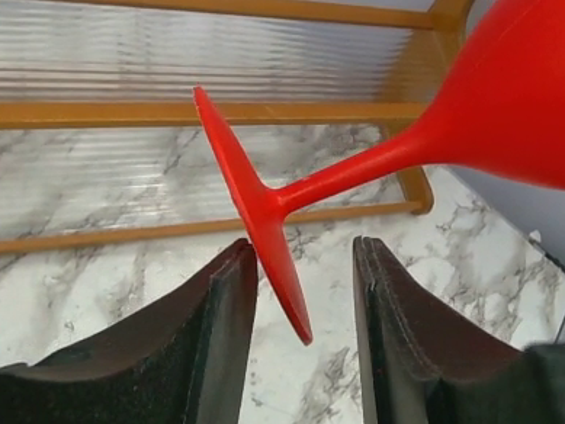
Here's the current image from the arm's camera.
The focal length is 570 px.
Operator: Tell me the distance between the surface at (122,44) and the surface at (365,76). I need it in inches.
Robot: 11.8
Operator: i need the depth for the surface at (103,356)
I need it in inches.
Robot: 3.0
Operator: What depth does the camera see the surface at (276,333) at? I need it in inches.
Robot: 22.5
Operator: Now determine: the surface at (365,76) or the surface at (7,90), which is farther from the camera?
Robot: surface at (365,76)
